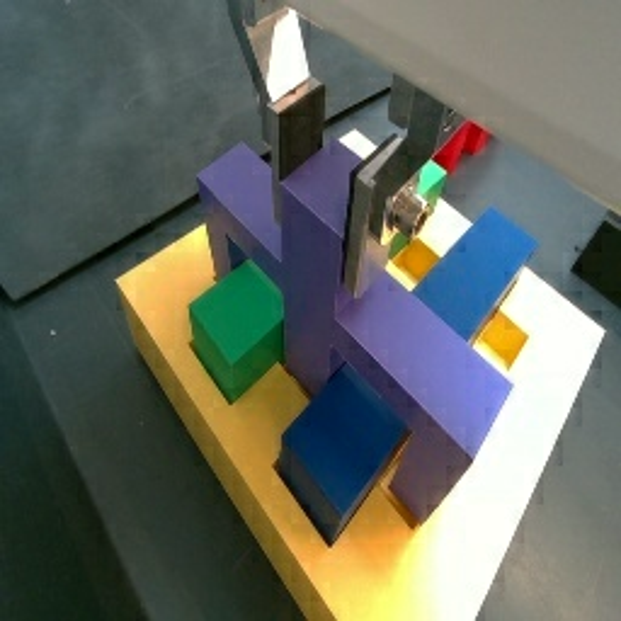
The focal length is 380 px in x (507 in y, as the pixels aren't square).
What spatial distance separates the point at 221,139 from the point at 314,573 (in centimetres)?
30.3

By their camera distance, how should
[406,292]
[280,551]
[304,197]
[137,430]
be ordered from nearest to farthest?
1. [304,197]
2. [406,292]
3. [280,551]
4. [137,430]

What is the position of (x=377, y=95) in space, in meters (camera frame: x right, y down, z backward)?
(0.099, -0.218, -0.504)

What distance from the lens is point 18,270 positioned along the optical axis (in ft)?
0.90

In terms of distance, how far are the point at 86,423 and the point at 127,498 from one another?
1.97 inches

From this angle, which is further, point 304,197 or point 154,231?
point 154,231

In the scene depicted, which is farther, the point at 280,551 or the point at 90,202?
the point at 90,202

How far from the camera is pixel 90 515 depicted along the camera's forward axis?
0.21 m

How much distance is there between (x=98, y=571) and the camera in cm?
17.8

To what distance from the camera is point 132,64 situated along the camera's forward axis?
31.4cm

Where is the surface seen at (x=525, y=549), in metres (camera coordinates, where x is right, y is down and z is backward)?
(0.136, 0.109, -0.230)

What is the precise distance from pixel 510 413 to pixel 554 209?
0.940 feet

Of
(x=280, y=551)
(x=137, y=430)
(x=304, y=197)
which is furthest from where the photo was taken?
(x=137, y=430)

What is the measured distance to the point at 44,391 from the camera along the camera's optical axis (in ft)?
0.81

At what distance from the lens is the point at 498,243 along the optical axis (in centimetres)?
24.5

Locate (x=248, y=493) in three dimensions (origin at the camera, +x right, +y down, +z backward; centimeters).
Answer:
(-2.6, 6.6, -18.4)

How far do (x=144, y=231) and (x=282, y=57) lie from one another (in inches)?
9.71

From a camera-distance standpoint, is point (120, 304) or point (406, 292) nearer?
point (406, 292)

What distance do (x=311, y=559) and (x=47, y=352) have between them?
0.22 m

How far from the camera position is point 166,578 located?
202 millimetres

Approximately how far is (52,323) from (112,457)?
0.10 meters

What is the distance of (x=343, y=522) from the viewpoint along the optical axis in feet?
0.54

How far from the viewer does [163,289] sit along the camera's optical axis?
23.3cm
